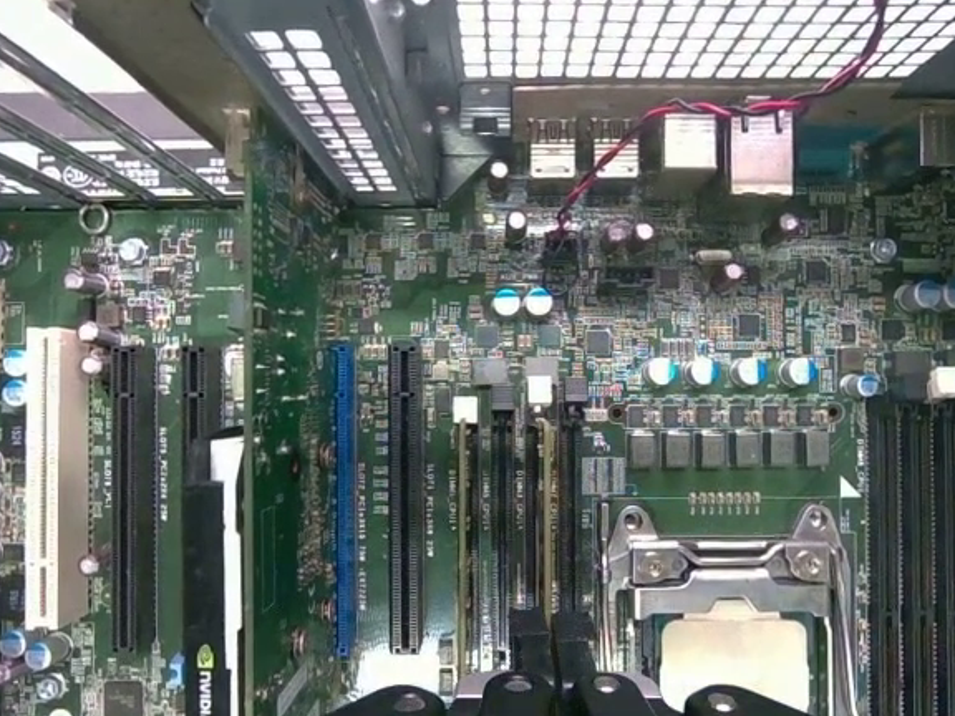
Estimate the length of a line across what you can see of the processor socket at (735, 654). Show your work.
Actual size ≈ 4.2 cm
Endpoints: (662, 654), (806, 654)
Apparent size = 806 − 662 = 144 px
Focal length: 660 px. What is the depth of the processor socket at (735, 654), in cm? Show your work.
Depth = focal length × actual size / apparent size = 660 × 4.2 / 144 = 19.2 cm
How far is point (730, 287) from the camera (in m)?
0.195
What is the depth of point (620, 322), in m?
0.200
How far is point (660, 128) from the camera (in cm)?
17.5
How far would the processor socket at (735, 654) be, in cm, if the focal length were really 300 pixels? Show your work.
Depth = focal length × actual size / apparent size = 300 × 4.2 / 144 = 8.8 cm
